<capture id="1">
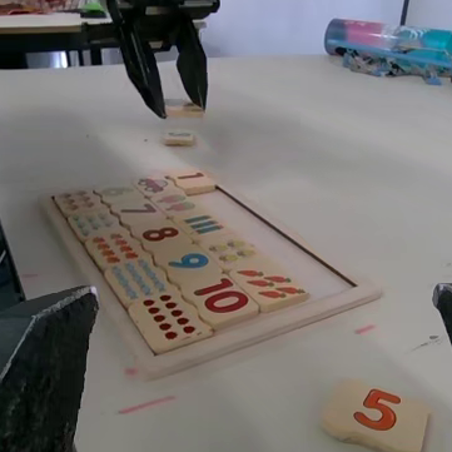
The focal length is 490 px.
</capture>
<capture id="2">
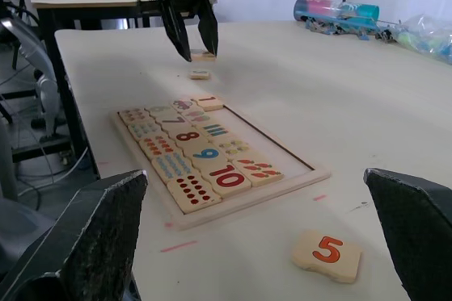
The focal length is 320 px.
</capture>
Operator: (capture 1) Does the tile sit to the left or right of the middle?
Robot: Right
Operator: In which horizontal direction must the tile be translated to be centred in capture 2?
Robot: Left
